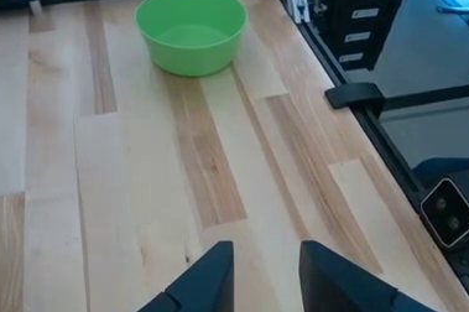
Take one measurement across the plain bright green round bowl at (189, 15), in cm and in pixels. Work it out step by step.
True span ~ 11.4 cm
Edge pixels: (140, 30), (243, 30)
Apparent span = 243 - 140 = 103 px
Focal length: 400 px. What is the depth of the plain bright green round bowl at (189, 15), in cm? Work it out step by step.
Depth = focal length * true span / apparent span = 400 * 11.4 / 103 = 44.3 cm
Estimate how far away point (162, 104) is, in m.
0.41
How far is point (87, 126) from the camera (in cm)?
38.7
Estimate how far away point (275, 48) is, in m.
0.47
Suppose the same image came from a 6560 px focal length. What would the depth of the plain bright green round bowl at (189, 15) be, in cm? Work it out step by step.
Depth = focal length * true span / apparent span = 6560 * 11.4 / 103 = 726.1 cm
